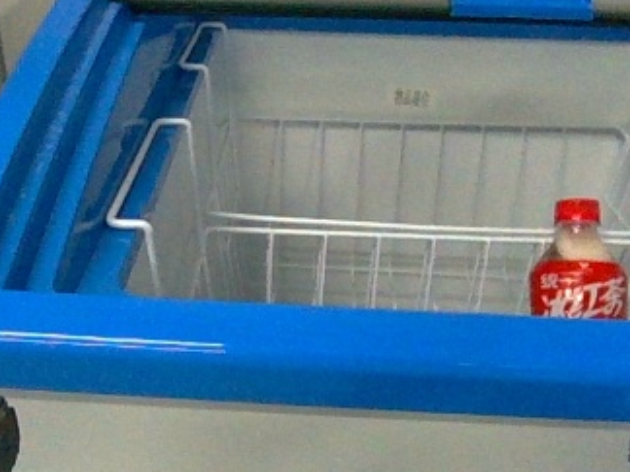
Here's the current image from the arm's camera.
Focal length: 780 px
[request] Find: distance between gripper tips and the fridge located at <411, 358>. Measure in millimetres. Format: JSON
[reply] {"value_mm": 151}
[request] Could you work out how far sideways the hand needs to shift to line up with the drink located at <578, 267> (millimetres)? Format: JSON Positive means right.
[reply] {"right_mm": 182}
[request] Along the direction of approach, how far does the drink located at <578, 267> lie ahead of the tips (millimetres)? Format: JSON
[reply] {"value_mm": 317}
